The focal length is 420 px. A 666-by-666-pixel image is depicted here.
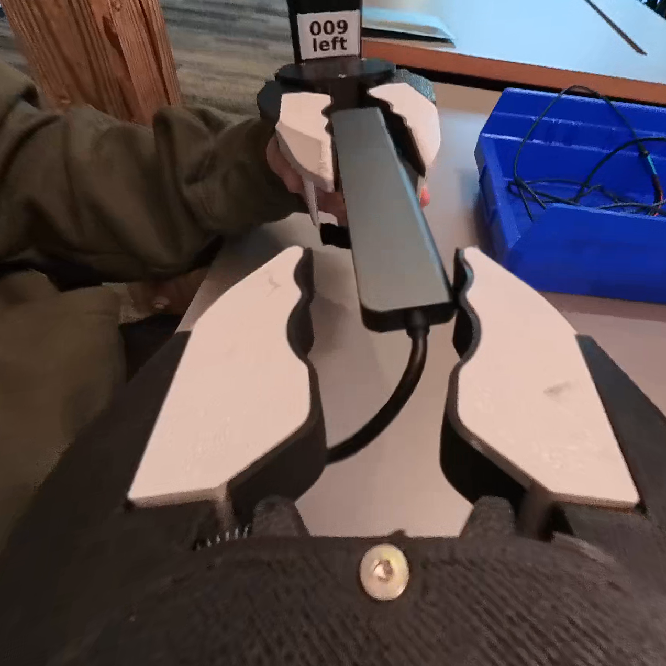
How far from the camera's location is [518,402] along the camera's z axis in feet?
0.246

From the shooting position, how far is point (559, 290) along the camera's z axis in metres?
0.362

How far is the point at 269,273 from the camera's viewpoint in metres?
0.114

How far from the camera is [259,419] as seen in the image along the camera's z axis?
0.078m

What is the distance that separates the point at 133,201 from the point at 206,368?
0.308m

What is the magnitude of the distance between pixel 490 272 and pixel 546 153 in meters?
0.437

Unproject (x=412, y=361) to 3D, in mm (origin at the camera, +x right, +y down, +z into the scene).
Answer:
(23, 7, 115)

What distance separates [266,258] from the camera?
38.5cm

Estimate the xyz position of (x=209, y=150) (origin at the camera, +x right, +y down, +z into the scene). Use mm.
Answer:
(-94, -143, 324)

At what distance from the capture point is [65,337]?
31.0 centimetres

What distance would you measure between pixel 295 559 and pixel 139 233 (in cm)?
34.6

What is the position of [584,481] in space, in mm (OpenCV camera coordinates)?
(38, 22, 63)

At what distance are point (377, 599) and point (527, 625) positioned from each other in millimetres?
17

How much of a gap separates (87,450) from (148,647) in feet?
0.114

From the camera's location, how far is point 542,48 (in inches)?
25.87

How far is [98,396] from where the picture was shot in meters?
0.305

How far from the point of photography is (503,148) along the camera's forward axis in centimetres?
44.4
